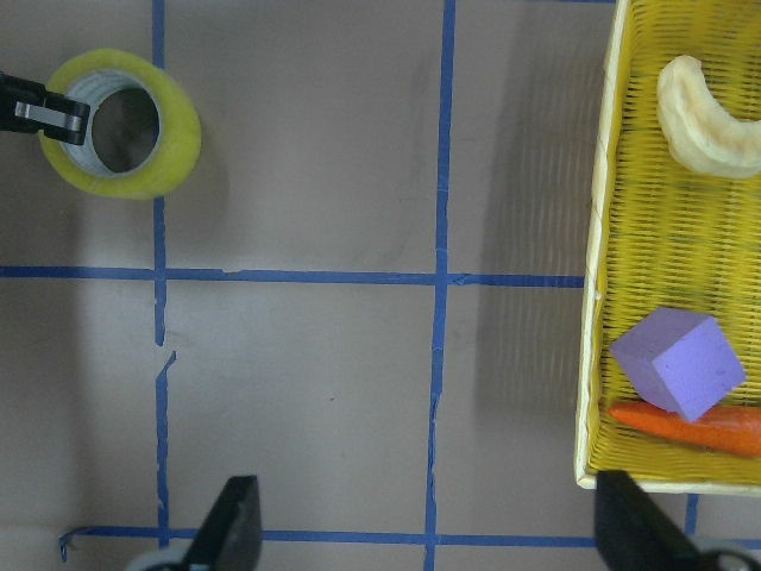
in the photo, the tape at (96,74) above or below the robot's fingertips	above
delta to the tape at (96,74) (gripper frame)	9 inches to the left, 8 inches up, 11 inches forward
